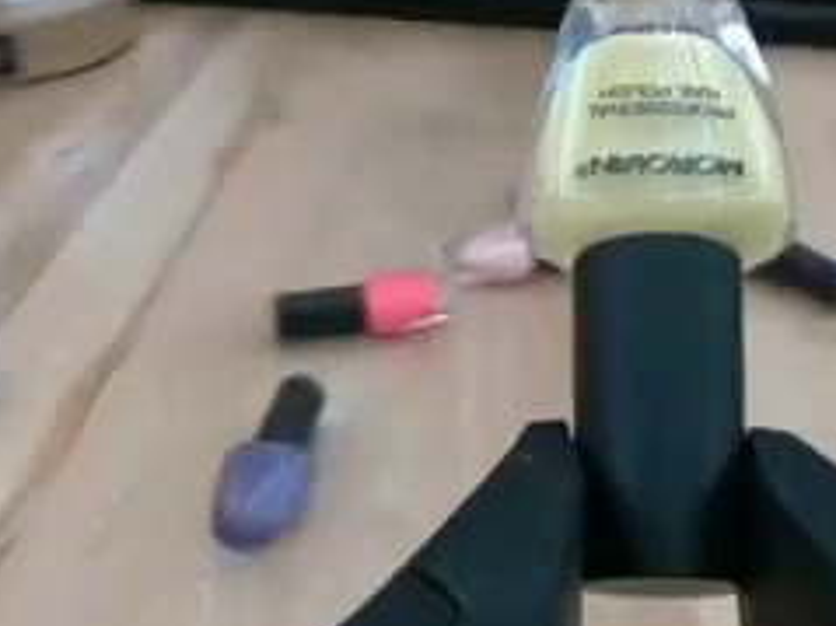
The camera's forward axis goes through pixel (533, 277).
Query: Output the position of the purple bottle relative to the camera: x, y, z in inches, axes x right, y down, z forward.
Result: (-3.0, 2.3, 12.3)
